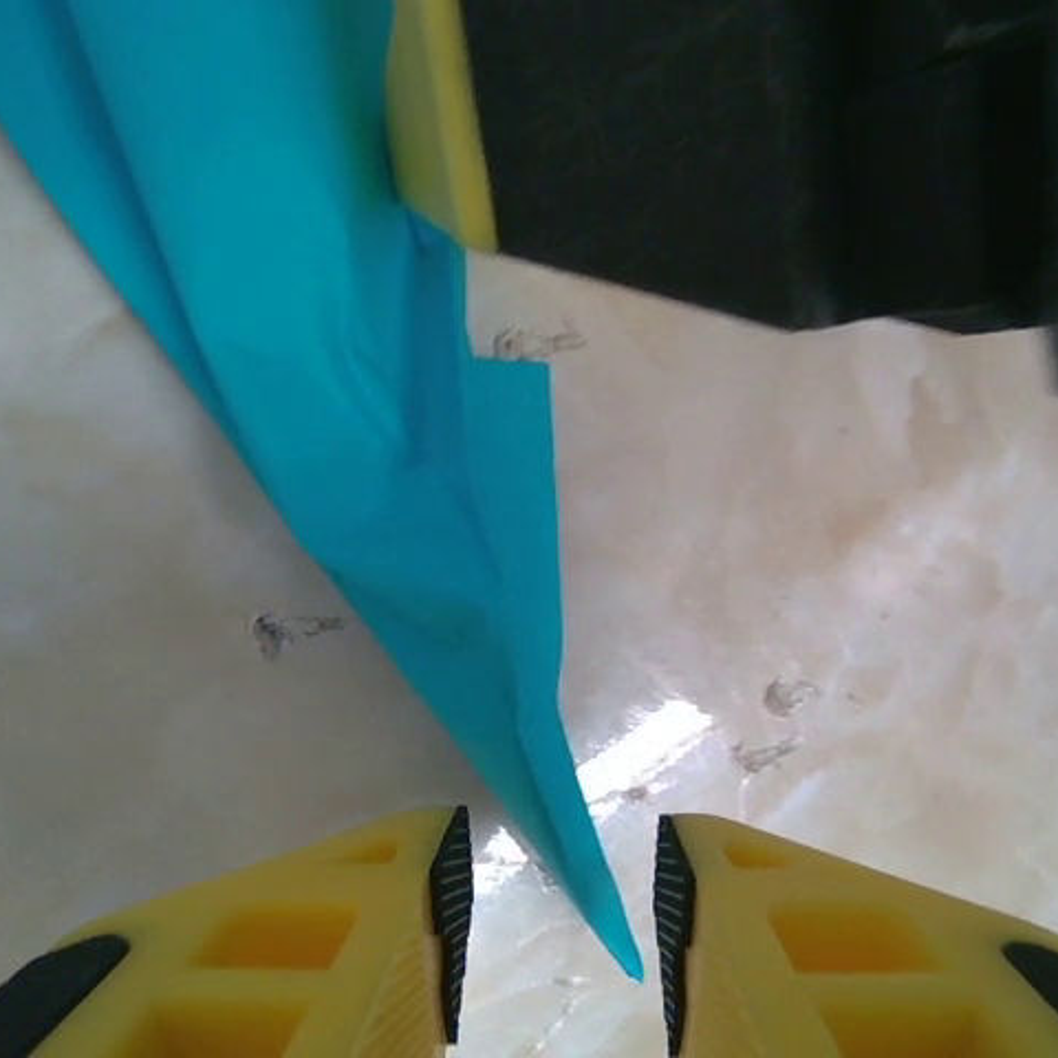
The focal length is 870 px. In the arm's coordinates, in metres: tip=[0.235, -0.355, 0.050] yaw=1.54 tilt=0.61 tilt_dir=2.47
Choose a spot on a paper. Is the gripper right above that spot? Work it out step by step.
Paper: pixel (400, 422)
Going straight down, the gripper lands at: (471, 777)
Error right in the picture ≈ -0.013 m
Error up in the picture ≈ 0.050 m
Picture right, in the arm's axes = (cos(yaw), sin(yaw)) = (cos(1.54), sin(1.54)) = (0.031, 1.000)
Picture up, in the arm's axes = (-sin(yaw), cos(yaw)) = (-1.000, 0.031)
Move = error right × picture right + error up × picture up = -0.013 × (0.031, 1.000) + 0.050 × (-1.000, 0.031) = (-0.050, -0.011) m
Target = tip + move = (0.235, -0.355) + (-0.050, -0.011) = (0.185, -0.366) m
Length of the move = √((-0.050)² + (-0.011)²) = 0.051 m
Lined up (within 0.02 m)? 0.051 ≥ 0.02, so no
